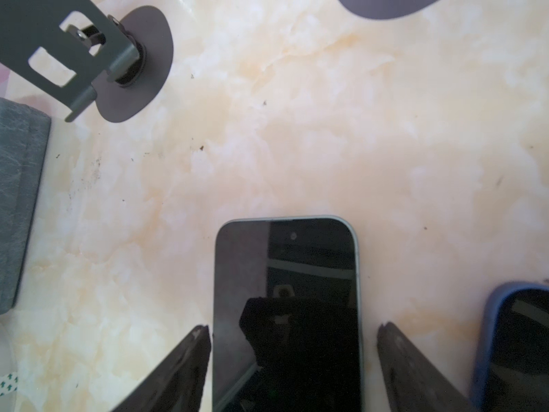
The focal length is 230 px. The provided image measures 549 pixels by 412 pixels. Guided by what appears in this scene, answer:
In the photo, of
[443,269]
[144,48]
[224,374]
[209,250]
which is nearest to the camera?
[443,269]

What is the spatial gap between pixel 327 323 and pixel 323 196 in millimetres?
53

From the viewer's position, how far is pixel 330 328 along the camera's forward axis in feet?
0.307

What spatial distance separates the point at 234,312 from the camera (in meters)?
0.112

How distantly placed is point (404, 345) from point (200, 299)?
0.104 meters

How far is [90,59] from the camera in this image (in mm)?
142

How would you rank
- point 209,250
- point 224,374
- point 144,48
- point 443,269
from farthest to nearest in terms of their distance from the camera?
point 144,48 > point 209,250 > point 224,374 > point 443,269

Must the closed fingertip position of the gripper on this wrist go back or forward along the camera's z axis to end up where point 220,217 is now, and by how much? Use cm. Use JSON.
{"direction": "forward", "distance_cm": 4.1}

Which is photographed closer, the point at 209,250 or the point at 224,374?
the point at 224,374

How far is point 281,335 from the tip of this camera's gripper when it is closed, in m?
0.009

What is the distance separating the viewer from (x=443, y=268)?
0.088 meters

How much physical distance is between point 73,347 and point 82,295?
0.034 metres

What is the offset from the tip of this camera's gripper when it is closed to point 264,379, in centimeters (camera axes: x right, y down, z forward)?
(-1.1, 2.1, 0.9)

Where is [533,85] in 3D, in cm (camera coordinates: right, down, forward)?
(10.2, -4.4, 8.3)

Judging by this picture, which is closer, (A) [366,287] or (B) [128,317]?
(A) [366,287]

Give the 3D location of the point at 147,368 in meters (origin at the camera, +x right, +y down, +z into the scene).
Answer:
(-0.075, 0.091, 0.143)

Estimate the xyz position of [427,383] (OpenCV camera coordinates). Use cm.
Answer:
(4.3, 4.7, 6.1)

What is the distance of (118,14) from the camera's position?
20.0 centimetres

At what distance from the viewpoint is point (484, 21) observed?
3.62 inches

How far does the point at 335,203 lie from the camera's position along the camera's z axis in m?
0.109

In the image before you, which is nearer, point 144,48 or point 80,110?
point 80,110

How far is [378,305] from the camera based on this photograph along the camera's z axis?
0.316 ft

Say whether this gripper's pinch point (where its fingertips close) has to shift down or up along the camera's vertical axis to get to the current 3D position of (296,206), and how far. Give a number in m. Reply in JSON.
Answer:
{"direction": "up", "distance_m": 0.050}

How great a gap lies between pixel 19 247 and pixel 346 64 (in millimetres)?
276

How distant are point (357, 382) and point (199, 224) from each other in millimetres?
108

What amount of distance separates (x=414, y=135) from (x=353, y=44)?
0.179 feet

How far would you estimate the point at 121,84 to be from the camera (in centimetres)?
18.4
